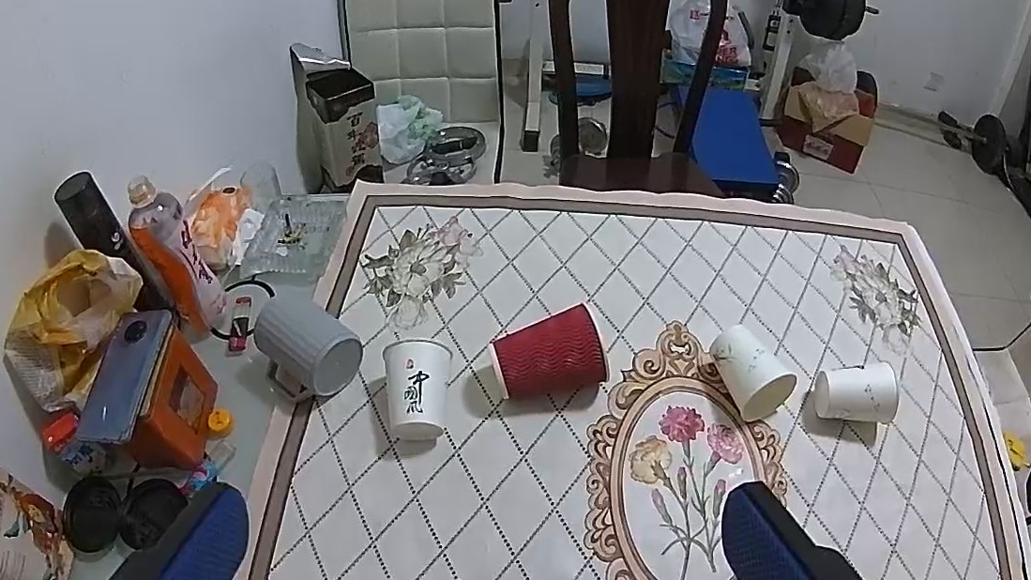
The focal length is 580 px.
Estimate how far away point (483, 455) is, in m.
0.570
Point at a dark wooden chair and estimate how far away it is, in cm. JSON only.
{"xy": [633, 66], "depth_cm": 123.9}
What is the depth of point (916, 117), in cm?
223.7
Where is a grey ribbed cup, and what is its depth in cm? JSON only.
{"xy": [310, 347], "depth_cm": 57.3}
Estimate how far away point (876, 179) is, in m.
1.965
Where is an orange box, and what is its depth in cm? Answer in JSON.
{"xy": [169, 399], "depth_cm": 52.1}
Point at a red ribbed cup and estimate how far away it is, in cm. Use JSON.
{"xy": [549, 352], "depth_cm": 56.3}
